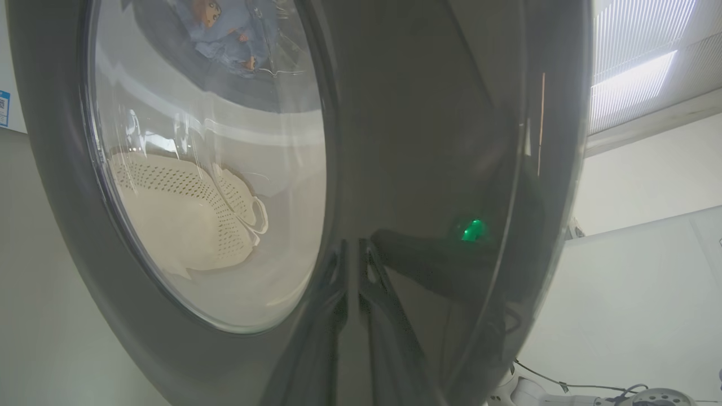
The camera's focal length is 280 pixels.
How far is the spot at (137, 379) from where the picture was taken?
18.7 in.

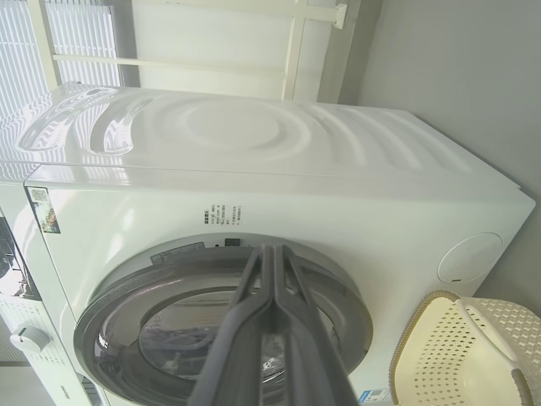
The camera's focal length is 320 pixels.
How far is the spot at (306, 90) from where the picture was taken?
52.9 in.

